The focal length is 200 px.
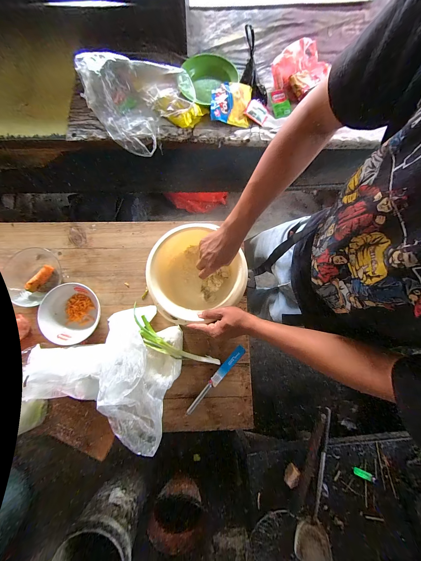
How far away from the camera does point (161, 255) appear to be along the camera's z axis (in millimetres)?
569

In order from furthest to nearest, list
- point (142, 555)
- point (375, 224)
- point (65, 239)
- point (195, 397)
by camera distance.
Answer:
point (142, 555), point (65, 239), point (195, 397), point (375, 224)

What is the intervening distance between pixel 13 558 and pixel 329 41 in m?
2.71

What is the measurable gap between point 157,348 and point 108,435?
26.7cm

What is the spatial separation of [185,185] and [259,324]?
1.02 m

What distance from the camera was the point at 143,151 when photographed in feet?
2.26

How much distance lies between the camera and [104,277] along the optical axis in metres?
0.61

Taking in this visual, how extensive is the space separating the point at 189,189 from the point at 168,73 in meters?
0.56

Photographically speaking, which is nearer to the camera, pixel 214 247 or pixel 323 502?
pixel 214 247

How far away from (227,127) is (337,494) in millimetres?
1404

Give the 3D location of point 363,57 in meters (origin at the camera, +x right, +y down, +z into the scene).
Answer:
(0.168, -0.245, 0.222)

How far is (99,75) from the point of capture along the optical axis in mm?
608

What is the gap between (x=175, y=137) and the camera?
27.55 inches

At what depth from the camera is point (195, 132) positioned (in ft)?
2.29

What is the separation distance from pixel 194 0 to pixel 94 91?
886 mm

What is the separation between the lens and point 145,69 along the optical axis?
2.114 ft

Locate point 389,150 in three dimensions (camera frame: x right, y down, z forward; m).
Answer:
(0.180, -0.131, 0.202)

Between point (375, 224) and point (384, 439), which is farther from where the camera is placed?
point (384, 439)

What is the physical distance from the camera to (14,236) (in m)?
0.62

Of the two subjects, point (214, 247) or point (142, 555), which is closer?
point (214, 247)

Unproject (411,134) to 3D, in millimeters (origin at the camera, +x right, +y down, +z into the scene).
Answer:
(179, -130, 179)

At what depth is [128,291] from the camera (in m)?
0.60

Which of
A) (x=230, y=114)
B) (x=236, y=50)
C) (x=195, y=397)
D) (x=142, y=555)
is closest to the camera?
(x=195, y=397)
